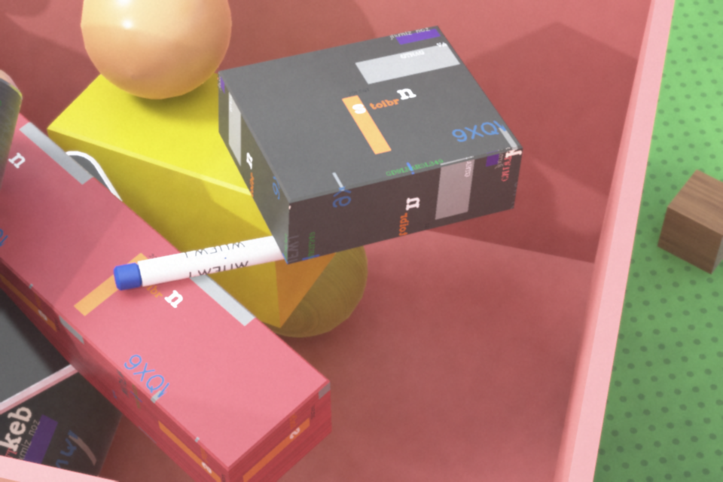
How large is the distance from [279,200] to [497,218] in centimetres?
23.0

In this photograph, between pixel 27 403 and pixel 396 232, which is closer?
pixel 396 232

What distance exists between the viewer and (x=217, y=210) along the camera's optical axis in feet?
2.108

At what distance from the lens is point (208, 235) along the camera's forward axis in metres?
0.654

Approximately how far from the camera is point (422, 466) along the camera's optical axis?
72.1 cm

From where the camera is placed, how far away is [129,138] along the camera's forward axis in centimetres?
65.1

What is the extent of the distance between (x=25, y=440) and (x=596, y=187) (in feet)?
0.890

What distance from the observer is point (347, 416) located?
73.5cm

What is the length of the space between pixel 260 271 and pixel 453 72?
10.8cm

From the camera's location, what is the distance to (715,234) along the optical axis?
2.546 feet

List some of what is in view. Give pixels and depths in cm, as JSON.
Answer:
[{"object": "pen", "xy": [196, 263], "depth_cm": 58.5}]

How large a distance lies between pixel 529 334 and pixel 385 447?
88 millimetres

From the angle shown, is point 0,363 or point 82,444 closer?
point 0,363

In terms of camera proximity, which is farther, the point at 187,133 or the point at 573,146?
the point at 573,146

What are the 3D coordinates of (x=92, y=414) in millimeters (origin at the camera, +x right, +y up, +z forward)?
(-105, -68, 672)

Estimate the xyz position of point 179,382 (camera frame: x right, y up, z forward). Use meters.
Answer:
(-0.060, -0.047, 0.566)

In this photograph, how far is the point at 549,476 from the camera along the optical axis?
0.720m

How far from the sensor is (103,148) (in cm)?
65.1
